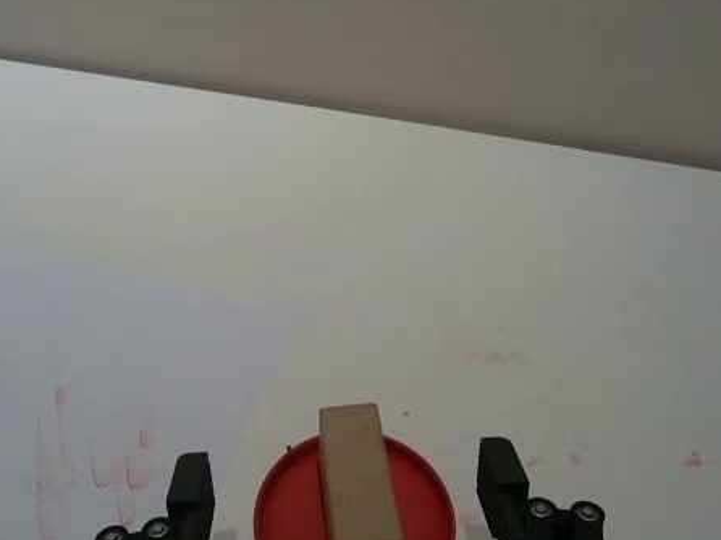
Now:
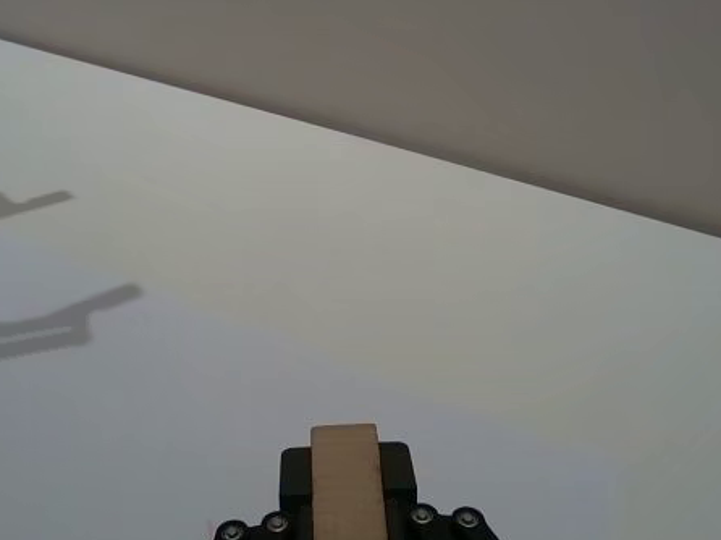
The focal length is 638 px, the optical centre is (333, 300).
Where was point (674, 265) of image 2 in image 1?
[392, 151]
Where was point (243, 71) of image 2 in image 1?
[19, 33]
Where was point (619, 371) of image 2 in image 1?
[323, 235]
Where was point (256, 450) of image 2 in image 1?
[4, 334]
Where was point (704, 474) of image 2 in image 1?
[375, 300]
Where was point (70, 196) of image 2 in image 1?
out of view
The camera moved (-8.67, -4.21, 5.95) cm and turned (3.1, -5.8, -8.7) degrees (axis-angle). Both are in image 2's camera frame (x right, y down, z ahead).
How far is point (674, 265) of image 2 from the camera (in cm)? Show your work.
Match in image 1: (392, 151)
Lens distortion: small
Corrected for the turn = (392, 151) rotated by (-3.1, 5.8, 8.7) degrees = (476, 200)
Parallax in x = 476 - 674 = -198 px
Pixels from centre = 476 - 333 = 143 px
Depth = (focal length * move right - pixels from centre * move ahead) / parallax = (638 * (-8.67) - 143 * 5.95) / (-198) = (-5531.46 - 850.85) / (-198) = -6382.31 / (-198) = 32.2 cm
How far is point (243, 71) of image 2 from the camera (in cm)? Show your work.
Match in image 1: (19, 33)
Lens distortion: small
Corrected for the turn = (19, 33) rotated by (-3.1, 5.8, 8.7) degrees = (139, 45)
Parallax in x = 139 - 243 = -104 px
Pixels from centre = 139 - 333 = -194 px
Depth = (focal length * move right - pixels from centre * move ahead) / parallax = (638 * (-8.67) - (-194) * 5.95) / (-104) = (-5531.46 - (-1154.3)) / (-104) = -4377.16 / (-104) = 42.1 cm
